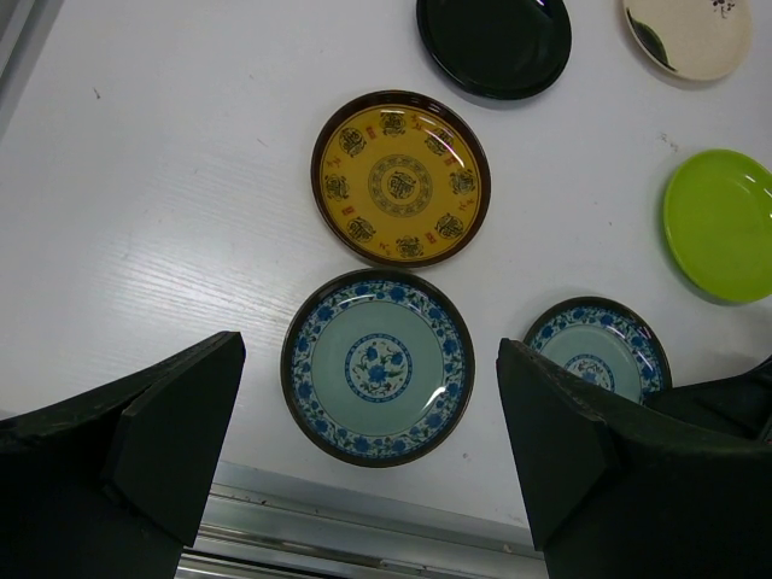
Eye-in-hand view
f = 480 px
**Question:** Would the black plate near (x=504, y=48) be cut away before the middle if you cropped the photo bit by bit from its left side? Answer in JSON.
**Answer:** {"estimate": "no"}

**Question:** Suppose two grippers wait at opposite side edges of the image. Which one, left or right, has the longer reach to the lime green plate near (x=719, y=192)? Answer in JSON.
**Answer:** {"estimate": "left"}

